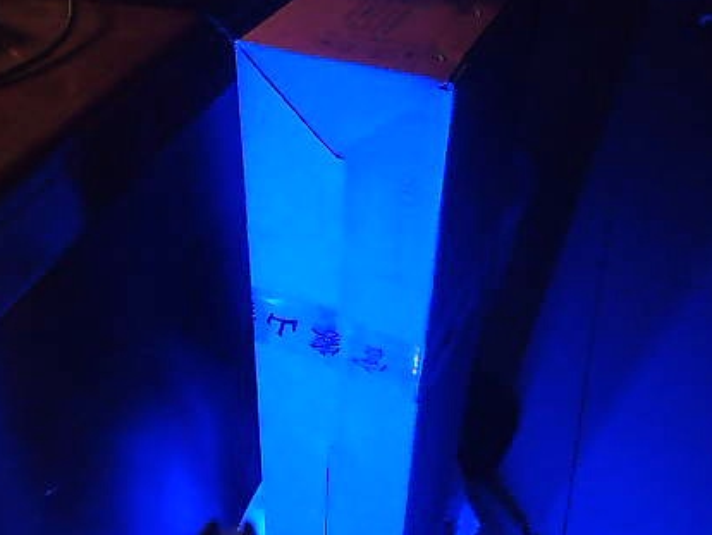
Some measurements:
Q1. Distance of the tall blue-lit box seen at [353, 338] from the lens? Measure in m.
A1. 0.47

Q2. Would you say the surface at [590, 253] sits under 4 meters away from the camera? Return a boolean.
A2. True

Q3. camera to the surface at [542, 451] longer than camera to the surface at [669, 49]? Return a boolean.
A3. False

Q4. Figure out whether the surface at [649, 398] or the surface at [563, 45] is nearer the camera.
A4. surface at [649, 398]

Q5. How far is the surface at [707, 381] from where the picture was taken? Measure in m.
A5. 1.26

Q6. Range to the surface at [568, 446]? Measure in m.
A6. 1.16

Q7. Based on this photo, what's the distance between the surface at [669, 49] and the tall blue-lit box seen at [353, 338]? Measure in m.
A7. 2.04

